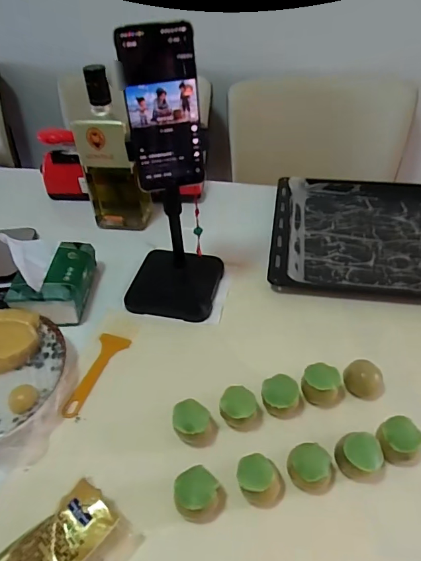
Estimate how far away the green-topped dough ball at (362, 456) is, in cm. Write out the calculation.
Edge pixels: (334, 457), (383, 457)
True span parallel to the image plane ≈ 4.9 cm
Apparent span = 383 - 334 = 49 px
Focal length ≈ 420 px
Distance from the camera = focal length · true span / apparent span = 420 · 4.9 / 49 = 42.0 cm
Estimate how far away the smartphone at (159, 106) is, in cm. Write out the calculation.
Edge pixels: (151, 23), (166, 188)
True span parallel to the image plane ≈ 17.6 cm
Apparent span = √((166 - 151)² + (188 - 23)²) = 166 px
Distance from the camera = focal length · true span / apparent span = 420 · 17.6 / 166 = 44.5 cm
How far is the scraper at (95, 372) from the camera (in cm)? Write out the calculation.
Edge pixels: (123, 337), (63, 415)
True span parallel to the image plane ≈ 12.2 cm
Apparent span = √((123 - 63)² + (415 - 337)²) = 98 px
Distance from the camera = focal length · true span / apparent span = 420 · 12.2 / 98 = 52.3 cm
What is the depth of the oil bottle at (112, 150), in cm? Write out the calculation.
Edge pixels: (85, 66), (128, 229)
True span parallel to the image plane ≈ 27.2 cm
Apparent span = √((128 - 85)² + (229 - 66)²) = 169 px
Distance from the camera = focal length · true span / apparent span = 420 · 27.2 / 169 = 67.6 cm
